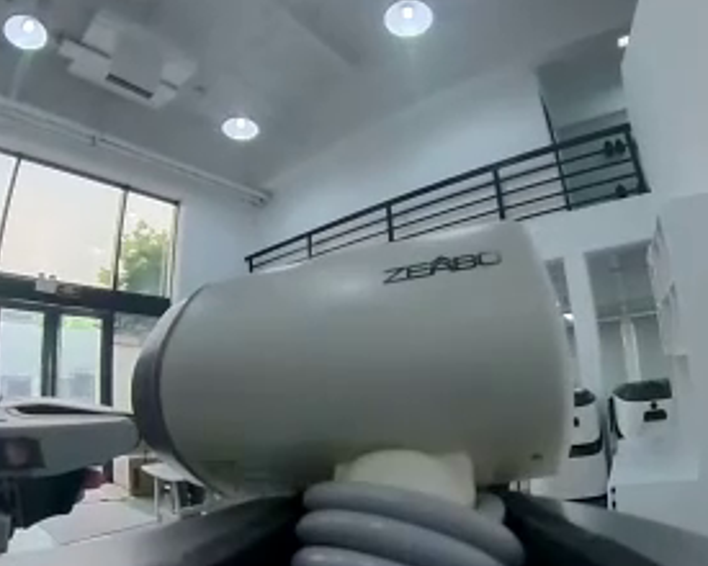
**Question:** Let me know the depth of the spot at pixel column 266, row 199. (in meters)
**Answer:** ~7.11 m

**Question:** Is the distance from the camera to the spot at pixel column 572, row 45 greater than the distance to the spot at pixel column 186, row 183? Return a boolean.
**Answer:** false

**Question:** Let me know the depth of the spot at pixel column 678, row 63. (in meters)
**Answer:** ~1.18 m

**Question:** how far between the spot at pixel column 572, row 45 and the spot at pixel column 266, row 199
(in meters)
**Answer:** ~5.47 m

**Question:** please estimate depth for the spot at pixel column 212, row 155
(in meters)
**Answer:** ~6.38 m

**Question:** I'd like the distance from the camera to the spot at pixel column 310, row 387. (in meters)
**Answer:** ~0.10 m

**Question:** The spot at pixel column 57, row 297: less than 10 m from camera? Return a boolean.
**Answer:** true

